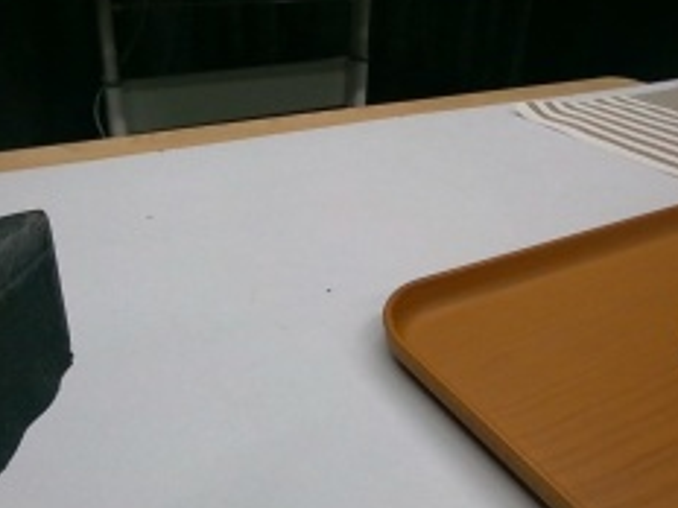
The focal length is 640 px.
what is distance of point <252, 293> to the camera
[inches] 11.2 in
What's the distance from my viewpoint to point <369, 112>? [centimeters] 56.9 cm
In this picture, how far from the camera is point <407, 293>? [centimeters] 26.6 cm
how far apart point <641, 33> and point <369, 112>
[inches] 32.3 in
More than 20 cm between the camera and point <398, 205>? yes
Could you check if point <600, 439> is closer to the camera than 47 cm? yes
